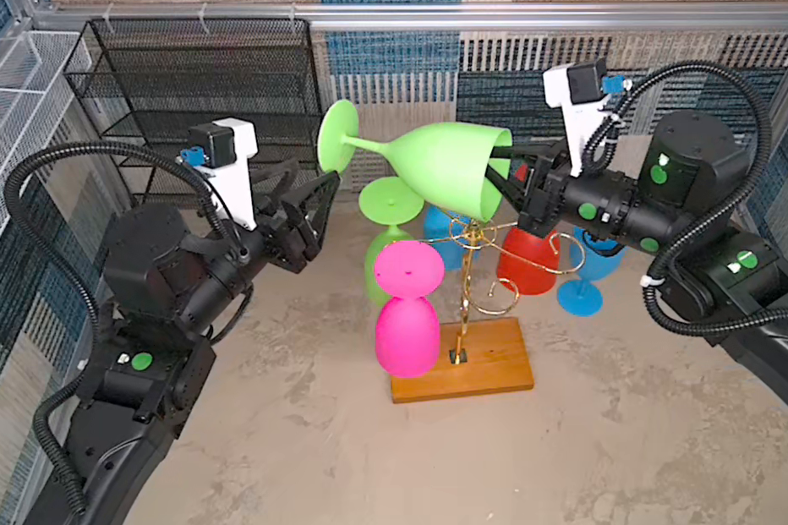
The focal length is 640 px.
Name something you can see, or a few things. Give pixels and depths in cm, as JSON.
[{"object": "pink wine glass", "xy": [409, 270], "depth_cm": 68.5}]
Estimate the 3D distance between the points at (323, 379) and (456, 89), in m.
0.532
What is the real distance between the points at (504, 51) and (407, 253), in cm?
49.7
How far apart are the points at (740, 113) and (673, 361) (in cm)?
47.3
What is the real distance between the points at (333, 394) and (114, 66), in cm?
60.9
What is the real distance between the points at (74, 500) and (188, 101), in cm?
81.2
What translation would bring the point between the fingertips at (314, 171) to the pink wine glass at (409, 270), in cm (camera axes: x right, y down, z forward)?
9.5, 10.1, 4.3
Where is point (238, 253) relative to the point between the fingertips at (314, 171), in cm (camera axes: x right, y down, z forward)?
-5.5, 8.3, -8.0
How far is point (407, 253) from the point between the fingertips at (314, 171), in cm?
13.7
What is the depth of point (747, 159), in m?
0.468
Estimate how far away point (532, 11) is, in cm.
97.8
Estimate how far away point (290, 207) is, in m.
0.562
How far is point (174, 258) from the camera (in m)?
0.475
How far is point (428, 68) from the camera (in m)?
1.061
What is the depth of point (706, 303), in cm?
48.6
